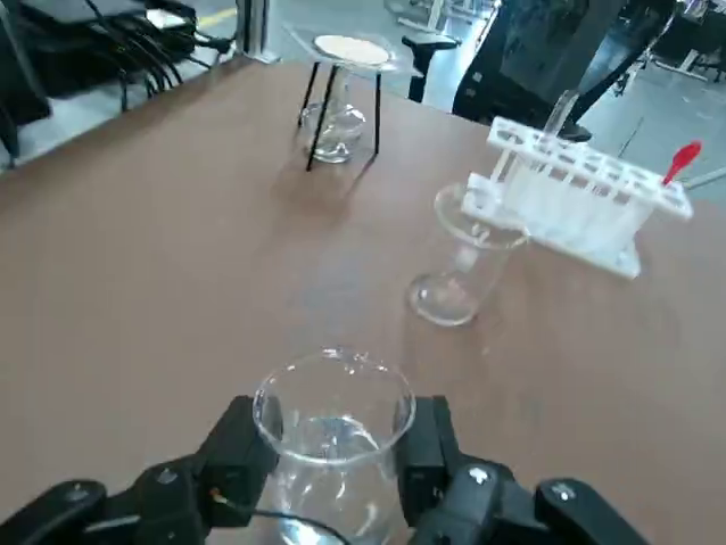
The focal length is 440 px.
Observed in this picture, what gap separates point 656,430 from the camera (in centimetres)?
35.3

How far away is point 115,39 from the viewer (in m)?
0.564

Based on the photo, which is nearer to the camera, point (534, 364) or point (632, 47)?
point (534, 364)

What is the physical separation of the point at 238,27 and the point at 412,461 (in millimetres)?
795

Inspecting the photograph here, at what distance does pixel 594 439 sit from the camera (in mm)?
335

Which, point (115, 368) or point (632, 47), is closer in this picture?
point (115, 368)

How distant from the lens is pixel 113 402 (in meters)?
0.280

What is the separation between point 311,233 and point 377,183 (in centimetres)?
13.8

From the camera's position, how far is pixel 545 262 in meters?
0.493

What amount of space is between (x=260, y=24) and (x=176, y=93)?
0.228 metres

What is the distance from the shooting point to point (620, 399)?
0.369m

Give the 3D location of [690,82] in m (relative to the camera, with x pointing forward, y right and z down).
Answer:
(4.688, 3.520, -2.045)

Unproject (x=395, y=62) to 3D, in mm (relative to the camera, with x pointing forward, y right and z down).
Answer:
(482, 36, -231)

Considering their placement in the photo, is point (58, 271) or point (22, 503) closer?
point (22, 503)

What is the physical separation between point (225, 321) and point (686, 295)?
511 millimetres

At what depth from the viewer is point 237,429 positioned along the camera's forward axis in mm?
123

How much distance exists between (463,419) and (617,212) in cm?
31.9

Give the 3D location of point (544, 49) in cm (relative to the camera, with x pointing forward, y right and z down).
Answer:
(129.6, 53.8, -66.1)

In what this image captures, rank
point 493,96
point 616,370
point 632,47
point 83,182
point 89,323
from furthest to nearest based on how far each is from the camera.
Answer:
point 493,96, point 632,47, point 83,182, point 616,370, point 89,323

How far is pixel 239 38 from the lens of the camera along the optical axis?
2.415 feet

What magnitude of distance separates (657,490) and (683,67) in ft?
19.928

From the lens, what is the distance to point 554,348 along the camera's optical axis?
0.398 metres

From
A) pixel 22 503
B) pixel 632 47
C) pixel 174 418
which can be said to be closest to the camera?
pixel 22 503
